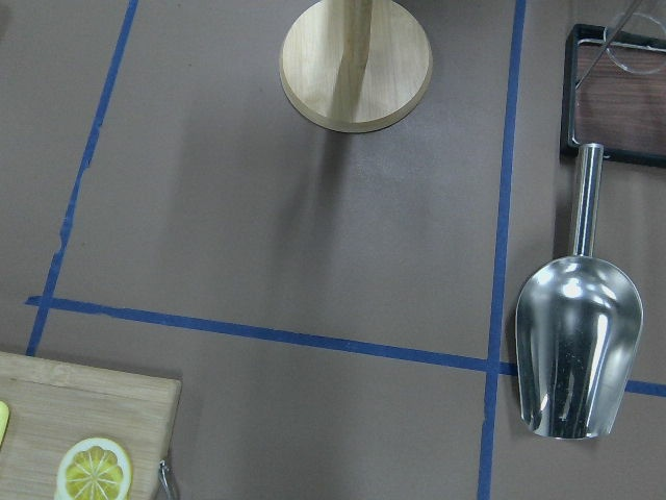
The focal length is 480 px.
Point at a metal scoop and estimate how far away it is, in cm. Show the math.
Position in the image: (579, 313)
Opposite edges: (579, 153), (579, 438)
Span in pixels = 438 − 153 = 285 px
Actual span ≈ 22.9 cm
Distance = focal length × actual span ÷ span in pixels = 480 × 22.9 ÷ 285 = 38.6 cm
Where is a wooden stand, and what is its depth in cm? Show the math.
Position in the image: (357, 56)
Opposite edges: (280, 66), (431, 66)
Span in pixels = 431 − 280 = 151 px
Actual span ≈ 14.7 cm
Distance = focal length × actual span ÷ span in pixels = 480 × 14.7 ÷ 151 = 46.7 cm
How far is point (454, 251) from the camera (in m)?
0.434
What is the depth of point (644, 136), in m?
0.448
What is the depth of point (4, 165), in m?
0.469
